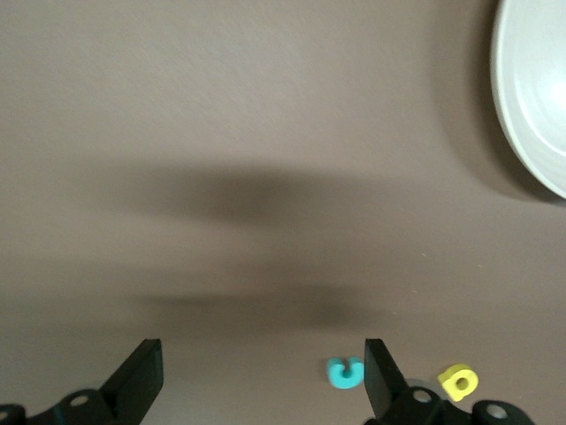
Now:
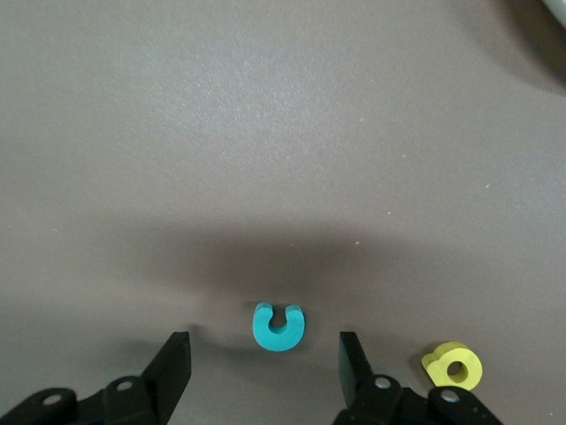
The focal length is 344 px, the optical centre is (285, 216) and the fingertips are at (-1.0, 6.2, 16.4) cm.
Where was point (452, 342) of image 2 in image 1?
[457, 364]
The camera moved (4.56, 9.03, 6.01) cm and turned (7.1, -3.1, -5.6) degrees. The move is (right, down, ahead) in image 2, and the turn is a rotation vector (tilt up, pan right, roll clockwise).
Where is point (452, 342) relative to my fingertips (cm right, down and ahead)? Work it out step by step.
In image 1: (457, 364)
Lens distortion: small
With the camera's turn undone = (457, 364) rotated by (-7.1, 3.1, 5.6) degrees = (475, 442)
Shift in y = 442 - 342 = 100 px
Pixels from centre = 442 - 216 = 226 px
Depth = (focal length * move down - pixels from centre * move ahead) / shift = (344 * 9.03 - 226 * 6.01) / 100 = (3106.32 - 1358.26) / 100 = 1748.06 / 100 = 17.5 cm
Right of the camera = (x - centre x) * depth / focal length = (452 - 285) * 17.5 / 344 = 8.5 cm
Down from the camera = (y - centre y) * depth / focal length = (342 - 216) * 17.5 / 344 = 6.4 cm
Offset = (right, down, depth) - fingertips = (8.5, 6.4, 17.5) - (-1.0, 6.2, 16.4) = (9.5, 0.2, 1.1) cm
If I closed now, would that point be between the fingertips? no
